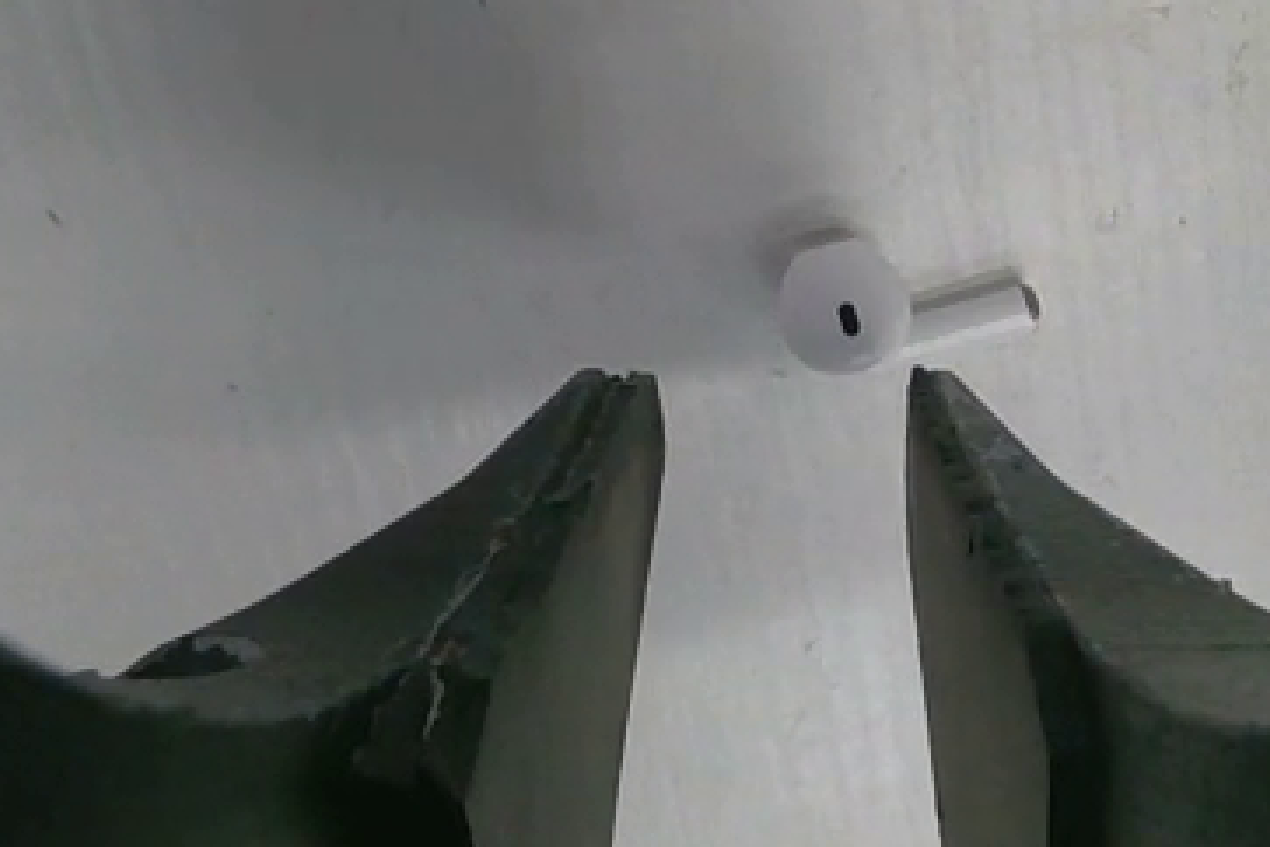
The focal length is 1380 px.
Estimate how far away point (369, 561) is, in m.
0.091
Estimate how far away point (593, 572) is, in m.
0.106
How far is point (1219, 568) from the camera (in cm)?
19.3
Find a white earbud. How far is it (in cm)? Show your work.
Position in the image: (851, 313)
Endpoints: (781, 304), (1037, 304)
Size in pixels = 1037 − 781 = 256 px
Real size ≈ 3.2 cm
Distance from the camera = focal length × real size ÷ size in pixels = 1380 × 3.2 ÷ 256 = 17.2 cm
